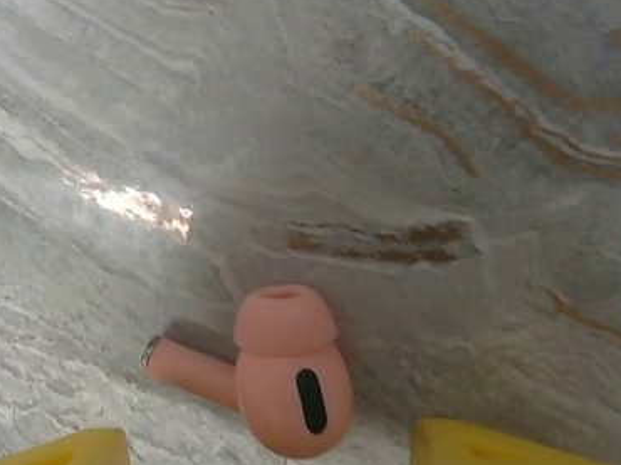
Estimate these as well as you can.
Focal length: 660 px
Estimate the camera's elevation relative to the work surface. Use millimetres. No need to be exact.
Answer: 79 millimeters
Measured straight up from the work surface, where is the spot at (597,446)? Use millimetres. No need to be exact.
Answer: 0 millimeters
